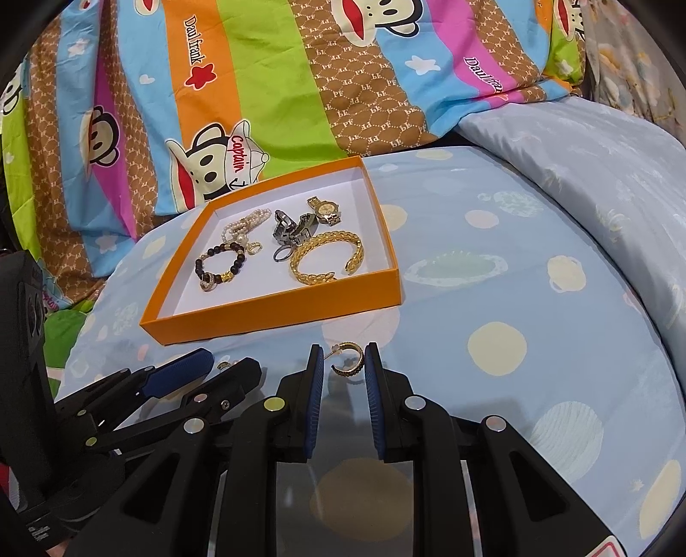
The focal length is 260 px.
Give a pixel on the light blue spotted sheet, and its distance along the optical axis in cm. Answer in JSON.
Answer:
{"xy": [515, 300], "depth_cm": 14.5}

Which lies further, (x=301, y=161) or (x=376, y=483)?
(x=301, y=161)

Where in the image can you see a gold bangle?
(327, 258)

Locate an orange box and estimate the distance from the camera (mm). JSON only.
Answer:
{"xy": [275, 313], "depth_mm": 166}

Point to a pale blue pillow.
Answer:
[600, 172]

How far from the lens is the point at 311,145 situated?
388 mm

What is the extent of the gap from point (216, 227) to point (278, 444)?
12.46 inches

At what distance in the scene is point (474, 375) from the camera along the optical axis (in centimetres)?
12.3

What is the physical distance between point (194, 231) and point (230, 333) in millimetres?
166

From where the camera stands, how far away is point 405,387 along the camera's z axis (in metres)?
0.089

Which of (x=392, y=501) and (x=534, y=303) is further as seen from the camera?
(x=534, y=303)

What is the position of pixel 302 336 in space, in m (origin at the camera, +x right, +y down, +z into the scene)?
(-0.027, 0.031, 0.169)

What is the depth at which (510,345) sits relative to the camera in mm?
127

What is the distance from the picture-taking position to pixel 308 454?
6.6cm

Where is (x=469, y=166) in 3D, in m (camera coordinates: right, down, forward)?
(0.154, -0.150, 0.278)

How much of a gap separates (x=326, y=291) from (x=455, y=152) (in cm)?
30.2

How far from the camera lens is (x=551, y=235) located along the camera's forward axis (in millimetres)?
171

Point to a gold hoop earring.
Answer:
(350, 359)

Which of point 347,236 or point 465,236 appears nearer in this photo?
point 465,236

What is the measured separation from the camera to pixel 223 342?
181mm

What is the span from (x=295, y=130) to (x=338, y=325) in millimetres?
379

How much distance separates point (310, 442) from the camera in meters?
0.070
